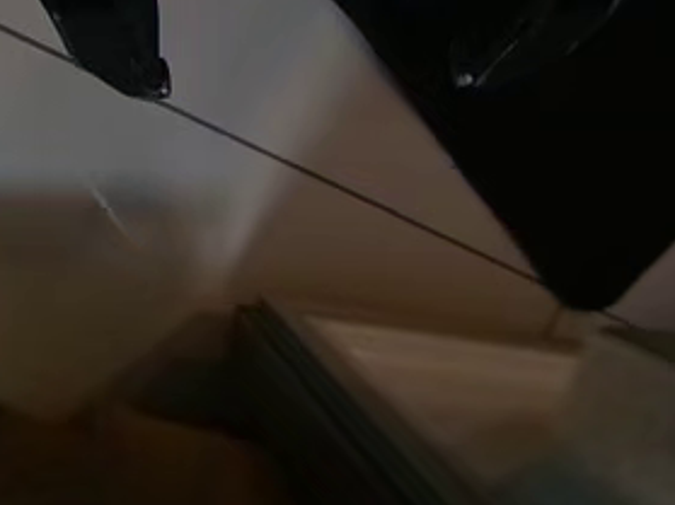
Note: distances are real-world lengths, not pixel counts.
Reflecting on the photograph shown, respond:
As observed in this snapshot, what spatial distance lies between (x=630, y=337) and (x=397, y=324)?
0.348 metres

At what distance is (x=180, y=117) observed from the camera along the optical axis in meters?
0.672

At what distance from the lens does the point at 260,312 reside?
0.675 meters

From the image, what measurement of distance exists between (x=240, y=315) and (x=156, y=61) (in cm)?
59.1

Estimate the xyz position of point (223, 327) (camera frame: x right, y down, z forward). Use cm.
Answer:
(-8.8, 5.7, 73.2)

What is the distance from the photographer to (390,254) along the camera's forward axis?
0.769 metres

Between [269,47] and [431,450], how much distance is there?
1.096ft

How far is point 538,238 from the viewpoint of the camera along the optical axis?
2.666ft

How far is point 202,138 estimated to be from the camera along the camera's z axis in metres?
0.681

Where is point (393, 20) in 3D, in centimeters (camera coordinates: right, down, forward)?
(4.0, -17.2, 70.9)

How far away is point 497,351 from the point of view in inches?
29.98

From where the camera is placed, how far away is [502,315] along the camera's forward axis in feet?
2.699

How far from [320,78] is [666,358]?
362 millimetres

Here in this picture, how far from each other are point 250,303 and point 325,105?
6.33 inches

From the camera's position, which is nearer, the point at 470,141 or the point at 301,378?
the point at 301,378

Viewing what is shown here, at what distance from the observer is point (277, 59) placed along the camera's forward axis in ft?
2.249

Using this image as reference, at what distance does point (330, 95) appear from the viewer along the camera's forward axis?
2.328 ft

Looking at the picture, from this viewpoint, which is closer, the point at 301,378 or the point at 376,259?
the point at 301,378

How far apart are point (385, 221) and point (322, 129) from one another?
0.093m

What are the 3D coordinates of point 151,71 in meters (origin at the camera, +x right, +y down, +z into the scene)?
(-0.020, -0.020, 0.103)
